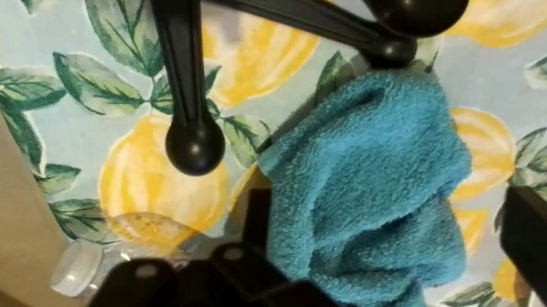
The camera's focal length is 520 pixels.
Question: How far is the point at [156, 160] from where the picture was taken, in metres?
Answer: 0.277m.

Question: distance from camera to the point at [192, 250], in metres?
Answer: 0.312m.

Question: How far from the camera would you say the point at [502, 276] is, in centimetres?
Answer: 39.1cm.

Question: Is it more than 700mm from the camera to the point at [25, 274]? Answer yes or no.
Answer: Yes.

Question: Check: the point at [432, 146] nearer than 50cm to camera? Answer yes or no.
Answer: Yes.

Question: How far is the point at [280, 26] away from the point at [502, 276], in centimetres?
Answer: 27.2cm.

